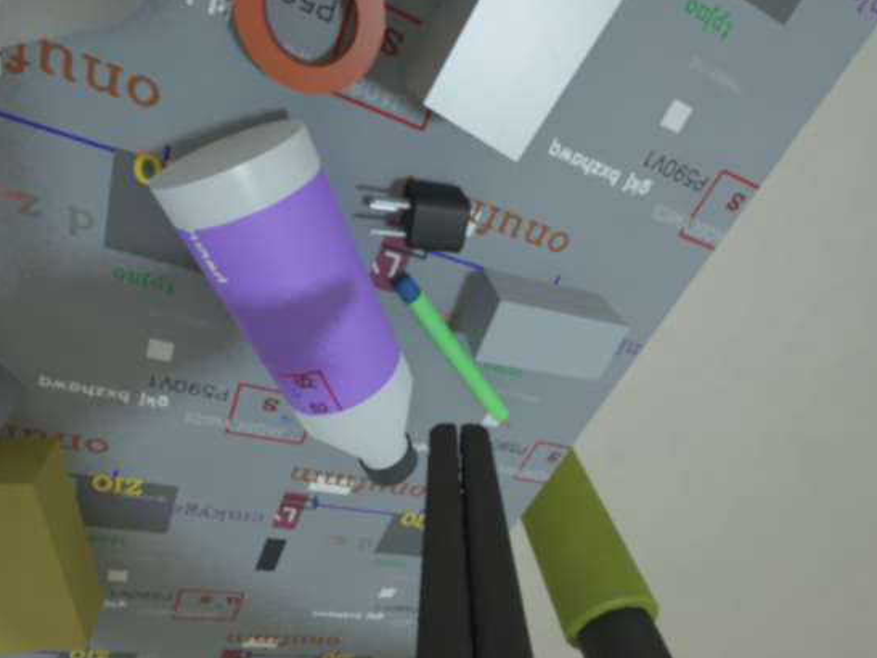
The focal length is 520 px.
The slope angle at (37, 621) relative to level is 0 deg.
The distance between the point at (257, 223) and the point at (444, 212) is 76 mm.
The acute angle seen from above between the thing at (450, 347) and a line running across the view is 60 deg.
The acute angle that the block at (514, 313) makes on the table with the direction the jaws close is 17 deg.
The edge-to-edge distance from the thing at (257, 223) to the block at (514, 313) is 32 mm.
